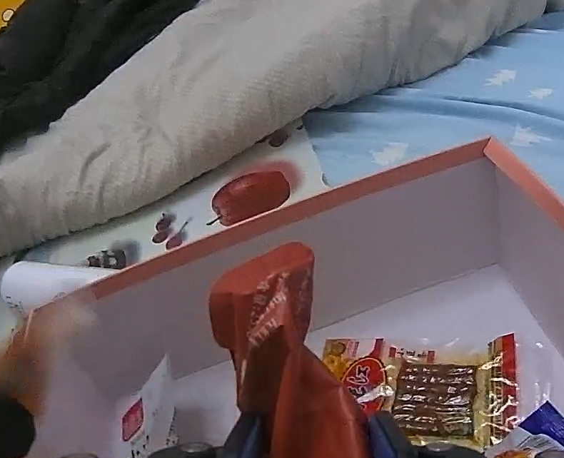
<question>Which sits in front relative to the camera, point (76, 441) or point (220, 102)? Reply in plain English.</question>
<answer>Pretty sure it's point (76, 441).</answer>
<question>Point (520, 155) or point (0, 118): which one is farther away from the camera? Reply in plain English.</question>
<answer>Looks like point (0, 118).</answer>
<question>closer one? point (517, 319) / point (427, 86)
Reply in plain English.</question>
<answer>Point (517, 319) is nearer the lens.</answer>
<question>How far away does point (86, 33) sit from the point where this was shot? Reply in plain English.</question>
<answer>Maybe 75.0 centimeters.</answer>
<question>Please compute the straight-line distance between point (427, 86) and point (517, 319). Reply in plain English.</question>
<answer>Close to 35.5 centimeters.</answer>
